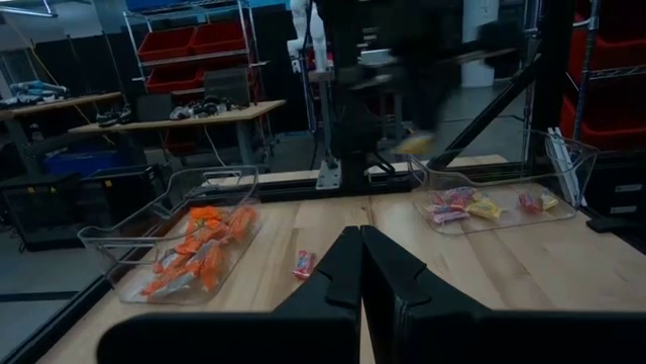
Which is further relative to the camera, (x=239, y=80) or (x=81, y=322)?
(x=239, y=80)

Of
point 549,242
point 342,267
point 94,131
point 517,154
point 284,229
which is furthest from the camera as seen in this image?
point 94,131

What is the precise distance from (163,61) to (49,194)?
5.648ft

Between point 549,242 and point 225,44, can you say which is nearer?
point 549,242

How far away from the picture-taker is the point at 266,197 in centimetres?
69.9

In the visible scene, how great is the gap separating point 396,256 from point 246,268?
17.05 inches

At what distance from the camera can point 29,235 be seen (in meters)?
2.393

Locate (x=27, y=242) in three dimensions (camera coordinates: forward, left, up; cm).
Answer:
(239.5, 220.3, -42.4)

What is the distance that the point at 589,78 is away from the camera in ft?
4.020

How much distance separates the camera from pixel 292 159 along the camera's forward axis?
3.358 m

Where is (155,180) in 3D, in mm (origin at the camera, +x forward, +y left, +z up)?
(2271, 1182, 30)

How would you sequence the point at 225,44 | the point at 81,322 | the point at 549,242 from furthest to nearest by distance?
the point at 225,44 → the point at 549,242 → the point at 81,322

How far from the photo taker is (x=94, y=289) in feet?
1.481

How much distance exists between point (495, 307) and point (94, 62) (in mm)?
4361

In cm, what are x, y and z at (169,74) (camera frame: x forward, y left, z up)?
(346.4, 166.6, 117.7)

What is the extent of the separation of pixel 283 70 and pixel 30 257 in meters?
2.694

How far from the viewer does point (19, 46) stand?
11.292ft

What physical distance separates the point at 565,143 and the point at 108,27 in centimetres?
430.4

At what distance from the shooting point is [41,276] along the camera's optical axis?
2063 mm

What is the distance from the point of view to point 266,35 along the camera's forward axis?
11.293 feet

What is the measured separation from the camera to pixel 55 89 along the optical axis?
10.657 feet

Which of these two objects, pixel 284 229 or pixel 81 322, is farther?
pixel 284 229

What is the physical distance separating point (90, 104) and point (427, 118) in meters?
3.813
